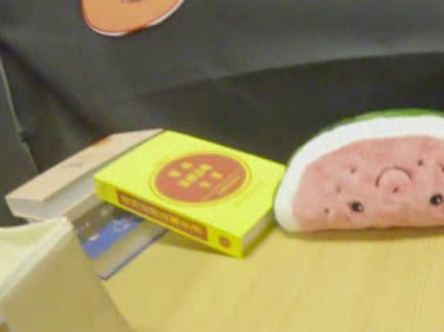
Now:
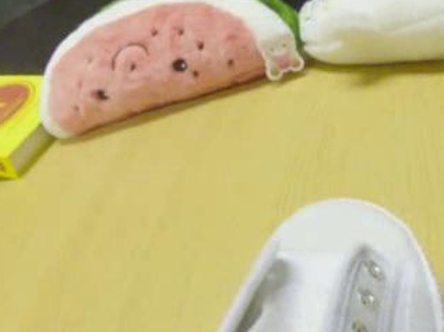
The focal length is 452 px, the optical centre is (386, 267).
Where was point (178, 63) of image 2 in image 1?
[435, 197]
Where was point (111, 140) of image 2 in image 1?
[347, 247]
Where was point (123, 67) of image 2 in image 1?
[386, 188]
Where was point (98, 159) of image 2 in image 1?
[335, 263]
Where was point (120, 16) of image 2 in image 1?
[385, 135]
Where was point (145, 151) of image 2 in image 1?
[401, 272]
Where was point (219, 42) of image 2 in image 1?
out of view
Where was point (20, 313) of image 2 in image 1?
out of view
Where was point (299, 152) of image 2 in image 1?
out of view
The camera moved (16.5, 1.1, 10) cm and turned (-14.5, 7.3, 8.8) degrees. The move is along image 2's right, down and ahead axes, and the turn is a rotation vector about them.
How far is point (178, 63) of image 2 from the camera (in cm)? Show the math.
Match in image 1: (435, 197)
Lens distortion: too large to triangulate
Depth by eye ≈ 34.5 cm
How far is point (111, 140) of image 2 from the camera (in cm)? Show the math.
Match in image 1: (347, 247)
Lens distortion: too large to triangulate
Depth by eye ≈ 38.4 cm
